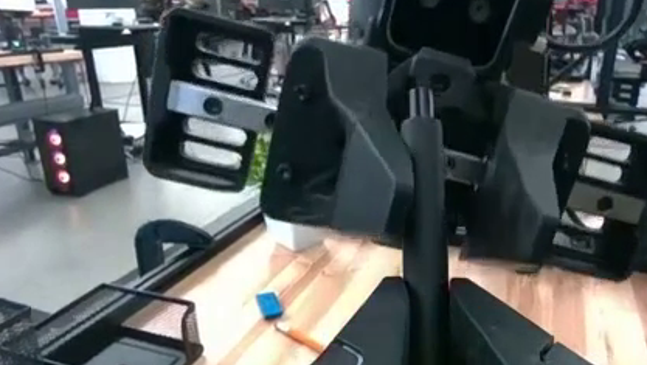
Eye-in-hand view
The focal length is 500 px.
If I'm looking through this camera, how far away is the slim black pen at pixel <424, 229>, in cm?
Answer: ~10.4 cm.
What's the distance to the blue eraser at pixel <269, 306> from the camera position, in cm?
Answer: ~52.0 cm.
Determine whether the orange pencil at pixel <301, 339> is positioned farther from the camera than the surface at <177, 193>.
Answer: No.
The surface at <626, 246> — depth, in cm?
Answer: ~14.8 cm.
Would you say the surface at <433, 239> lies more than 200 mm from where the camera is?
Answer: No.
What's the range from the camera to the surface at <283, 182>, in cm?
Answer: ~16.7 cm.
